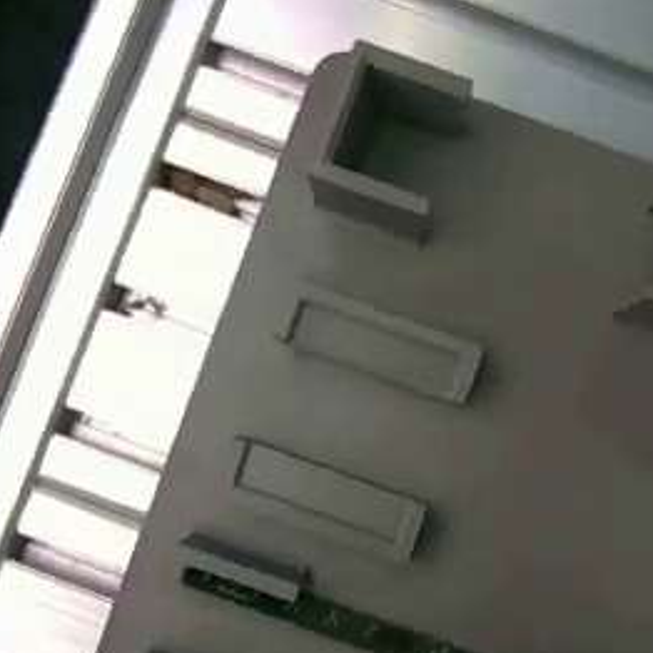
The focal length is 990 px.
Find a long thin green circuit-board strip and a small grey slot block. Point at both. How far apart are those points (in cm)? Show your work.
Long thin green circuit-board strip: pixel (317, 614), depth ≈ 27.7 cm
Small grey slot block: pixel (340, 327), depth ≈ 28.0 cm
Gap in the image plane ≈ 8.1 cm
Depth gap = 28.0 − 27.7 = 0.3 cm
Straight-line distance = √(gap in the image plane² + depth gap²) = √(8.1² + 0.3²) = 8.1 cm
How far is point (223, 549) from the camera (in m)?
0.27
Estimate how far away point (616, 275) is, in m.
0.29
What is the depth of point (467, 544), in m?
0.29
